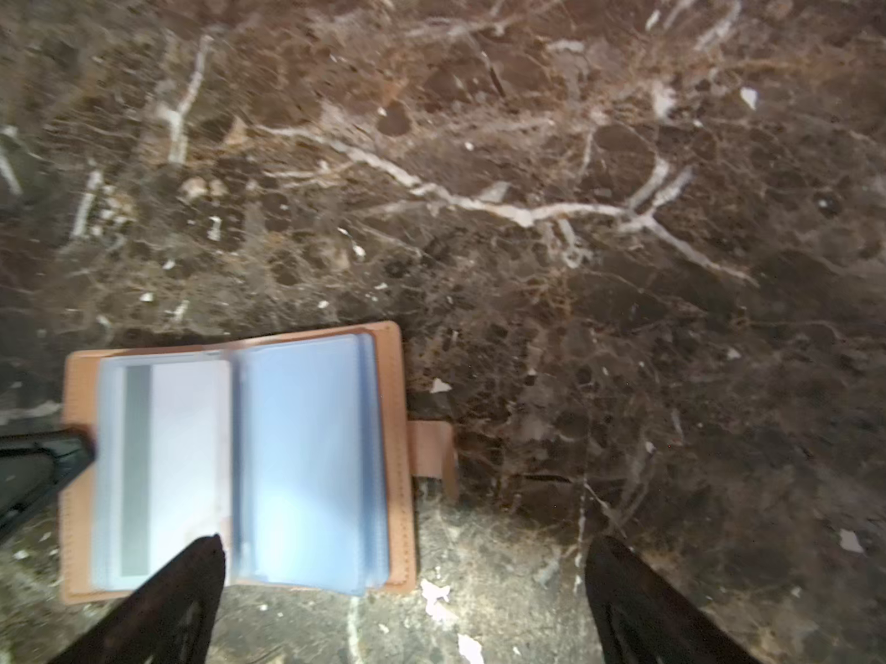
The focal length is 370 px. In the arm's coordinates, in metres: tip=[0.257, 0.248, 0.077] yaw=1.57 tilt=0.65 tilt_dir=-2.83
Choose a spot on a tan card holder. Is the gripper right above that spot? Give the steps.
Tan card holder: at (418, 444)
Going straight down, the gripper lands at: (433, 494)
Gap right in the image ≈ -0.006 m
Gap up in the image ≈ 0.020 m
Image right, in the arm's axes = (cos(yaw), sin(yaw)) = (cos(1.57), sin(1.57)) = (0.001, 1.000)
Image up, in the arm's axes = (-sin(yaw), cos(yaw)) = (-1.000, 0.001)
Move = gap right × image right + gap up × image up = -0.006 × (0.001, 1.000) + 0.020 × (-1.000, 0.001) = (-0.020, -0.006) m
New position = tip + move = (0.257, 0.248) + (-0.020, -0.006) = (0.237, 0.242) m
Length of the move = √((-0.020)² + (-0.006)²) = 0.021 m
Lined up (within 0.02 m)? 0.021 ≥ 0.02, so no
